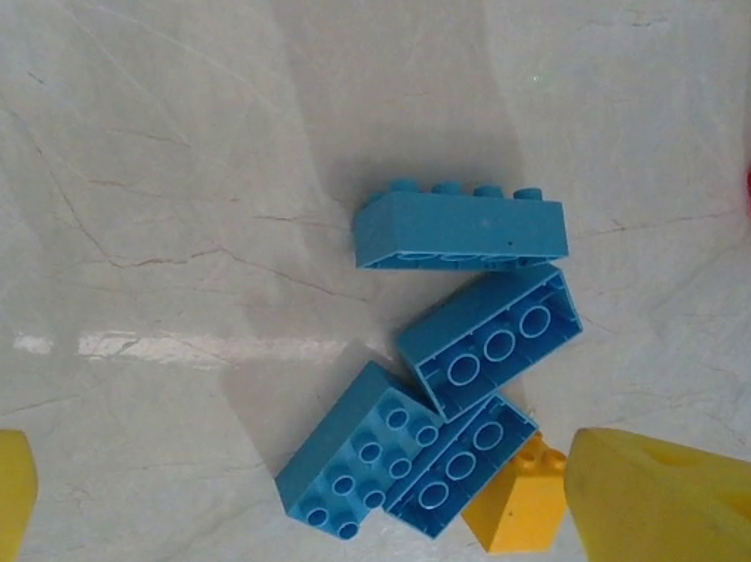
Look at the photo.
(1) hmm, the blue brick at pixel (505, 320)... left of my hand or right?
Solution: right
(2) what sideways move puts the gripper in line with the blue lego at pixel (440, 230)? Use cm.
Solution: right by 4.4 cm
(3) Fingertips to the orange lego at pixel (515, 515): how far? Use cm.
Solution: about 17.9 cm
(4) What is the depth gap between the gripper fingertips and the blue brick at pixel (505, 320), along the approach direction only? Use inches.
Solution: about 4.4 in
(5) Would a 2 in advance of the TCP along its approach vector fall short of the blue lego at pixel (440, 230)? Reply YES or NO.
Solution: YES
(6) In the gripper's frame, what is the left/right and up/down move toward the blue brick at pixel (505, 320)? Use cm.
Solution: right by 7.7 cm and down by 4.9 cm
